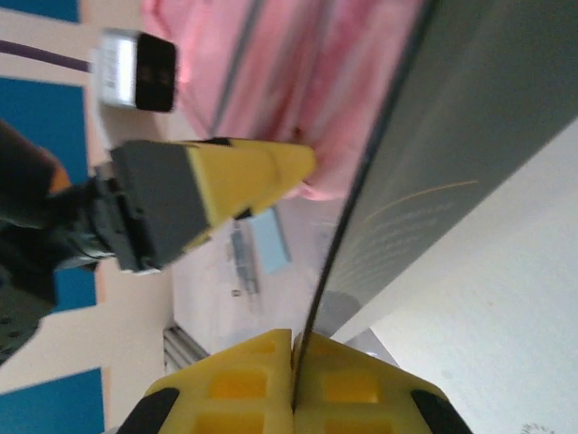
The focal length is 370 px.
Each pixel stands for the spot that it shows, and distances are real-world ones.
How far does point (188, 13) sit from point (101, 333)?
61.3 cm

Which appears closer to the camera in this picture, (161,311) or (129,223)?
(129,223)

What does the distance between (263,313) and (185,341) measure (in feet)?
1.044

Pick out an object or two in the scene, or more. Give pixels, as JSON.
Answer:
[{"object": "emblem book", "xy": [460, 178]}]

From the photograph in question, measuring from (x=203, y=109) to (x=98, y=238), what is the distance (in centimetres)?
20.5

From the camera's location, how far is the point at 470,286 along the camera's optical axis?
0.735 feet

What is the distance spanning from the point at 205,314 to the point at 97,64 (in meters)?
0.452

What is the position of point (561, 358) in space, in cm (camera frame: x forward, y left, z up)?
(18.7, -13.9, -7.2)

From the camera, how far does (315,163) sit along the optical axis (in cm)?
25.3

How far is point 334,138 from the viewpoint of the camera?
0.242 m

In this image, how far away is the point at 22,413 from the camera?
0.652 metres

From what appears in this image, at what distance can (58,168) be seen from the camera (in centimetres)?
23.8

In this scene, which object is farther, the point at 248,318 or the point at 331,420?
the point at 248,318

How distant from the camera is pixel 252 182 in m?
0.168

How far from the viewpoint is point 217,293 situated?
542 millimetres

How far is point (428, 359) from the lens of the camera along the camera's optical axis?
0.825 ft

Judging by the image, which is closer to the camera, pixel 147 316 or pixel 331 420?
pixel 331 420

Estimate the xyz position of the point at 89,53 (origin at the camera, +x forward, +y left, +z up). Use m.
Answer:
(0.666, 0.367, 0.302)
